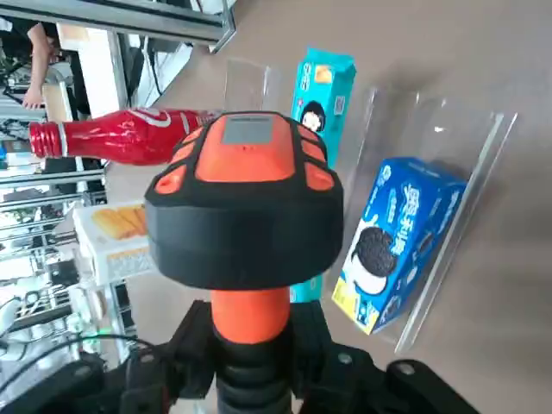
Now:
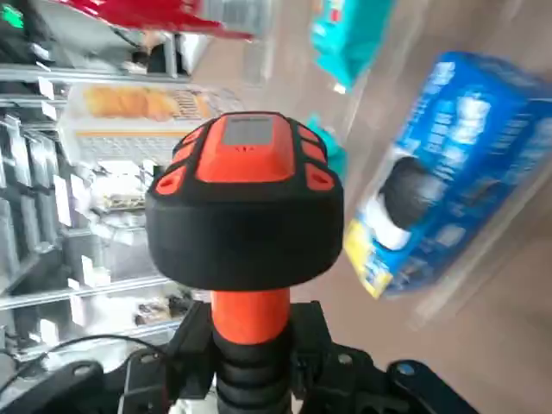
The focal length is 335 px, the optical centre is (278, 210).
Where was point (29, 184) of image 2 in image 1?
out of view
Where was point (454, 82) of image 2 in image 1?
[392, 177]
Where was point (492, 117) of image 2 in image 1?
[421, 198]
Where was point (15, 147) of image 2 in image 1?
out of view
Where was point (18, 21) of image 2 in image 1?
out of view
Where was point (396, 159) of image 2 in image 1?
[361, 229]
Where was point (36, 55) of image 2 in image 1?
out of view
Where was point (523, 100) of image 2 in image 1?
[437, 187]
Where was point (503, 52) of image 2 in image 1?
[405, 147]
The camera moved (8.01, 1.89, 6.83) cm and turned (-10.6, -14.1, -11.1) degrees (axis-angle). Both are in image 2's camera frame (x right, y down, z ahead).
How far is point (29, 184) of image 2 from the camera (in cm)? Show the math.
Match in image 1: out of view, so can't triangulate
Depth: about 422.7 cm
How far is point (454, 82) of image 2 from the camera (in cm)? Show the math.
Match in image 1: (392, 177)
Lens distortion: small
With the camera's turn undone = (392, 177) rotated by (10.6, 14.1, 11.1) degrees = (512, 140)
Disparity in x = 512 - 454 = 58 px
Pixels from centre = 512 - 278 = 234 px
Depth = (focal length * move right - pixels from centre * move ahead) / disparity = (335 * 8.01 - 234 * 6.83) / 58 = (2683.35 - 1598.22) / 58 = 1085.13 / 58 = 18.7 cm
